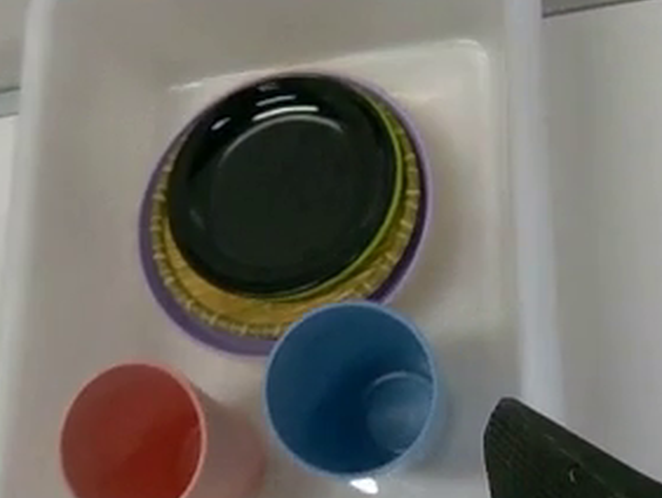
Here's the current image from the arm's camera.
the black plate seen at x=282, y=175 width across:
15.0 centimetres
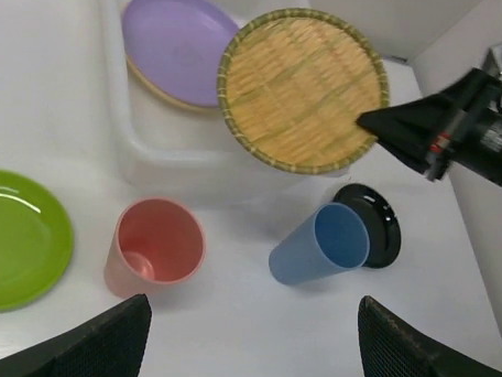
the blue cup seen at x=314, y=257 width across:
7.5 centimetres
